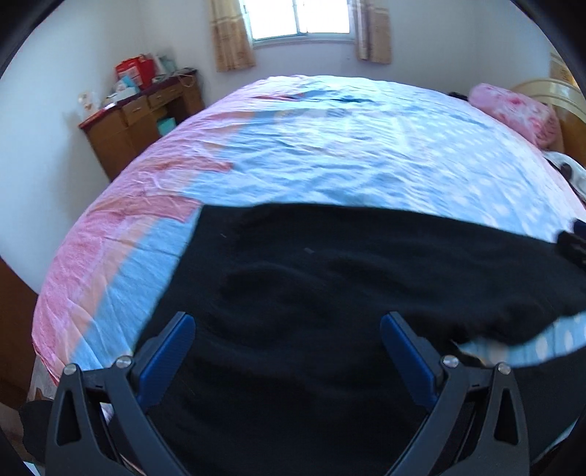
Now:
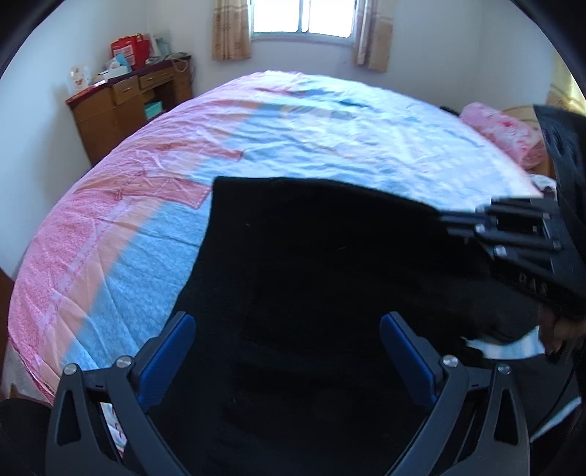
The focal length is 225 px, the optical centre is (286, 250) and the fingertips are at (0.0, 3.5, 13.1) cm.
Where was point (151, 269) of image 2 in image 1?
[142, 278]
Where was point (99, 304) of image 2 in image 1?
[102, 309]
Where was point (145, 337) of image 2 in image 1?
[133, 336]
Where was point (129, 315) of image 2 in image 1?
[123, 317]
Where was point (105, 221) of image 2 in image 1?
[110, 239]
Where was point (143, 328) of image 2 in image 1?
[132, 328]
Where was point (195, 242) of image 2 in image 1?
[179, 253]
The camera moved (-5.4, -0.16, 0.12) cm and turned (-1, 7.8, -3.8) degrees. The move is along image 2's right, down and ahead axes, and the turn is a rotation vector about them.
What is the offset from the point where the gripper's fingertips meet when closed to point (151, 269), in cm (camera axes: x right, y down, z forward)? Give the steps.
Same point in image 1: (142, 278)
Lens distortion: too large to triangulate
Depth by eye ~ 17.1 cm
Right of the camera ~ -11.9 cm
Down from the camera ~ 1.7 cm
Offset = (right, down, depth) - fingertips = (-11.9, 1.7, 17.1) - (0.0, 3.5, 13.1) = (-11.9, -1.8, 4.0) cm
Between the fingers? no
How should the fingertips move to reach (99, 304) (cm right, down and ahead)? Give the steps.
Same point in image 1: (102, 309)
Lens distortion: too large to triangulate
Depth by eye ~ 14.1 cm
Right of the camera ~ -16.3 cm
Down from the camera ~ 4.7 cm
Offset = (right, down, depth) - fingertips = (-16.3, 4.7, 14.1) - (0.0, 3.5, 13.1) = (-16.3, 1.2, 1.0) cm
Between the fingers? no
